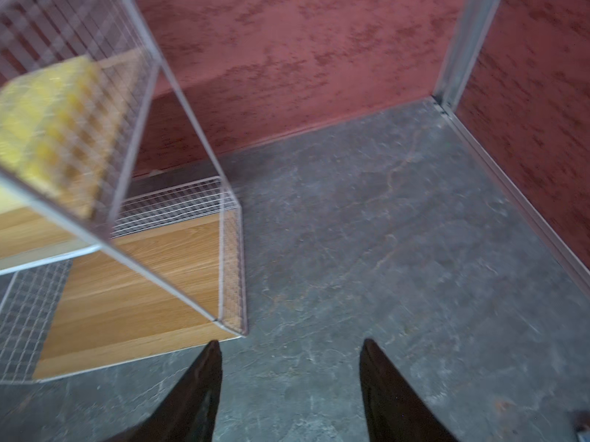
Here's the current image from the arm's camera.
Query: Tell me which of point (6,316) and point (499,301) is more distant from the lens.
Result: point (6,316)
Query: What is the depth value of point (73,199)? (in centimetres) A rough figure will do. Just the number.
Result: 13
Query: So how far away from us is point (361,74) in this picture? (in centimetres) A rough figure will do. Just the number.
Result: 46
Query: Report the point-to-point distance between point (73,199) and point (289,337). (in centimetres) A rough figure will do. Just the number.
Result: 27
Query: What is the distance between point (6,316) and point (499,301), measured point to point? (in centimetres) A rough figure will do. Just the number.
Result: 72
Query: So how far away from us is point (271,288) in this picture? (in centimetres) A rough figure will do. Just the number.
Result: 35
Query: Has point (371,276) got more than 50cm of space between it and the camera? (yes/no)
Result: No.
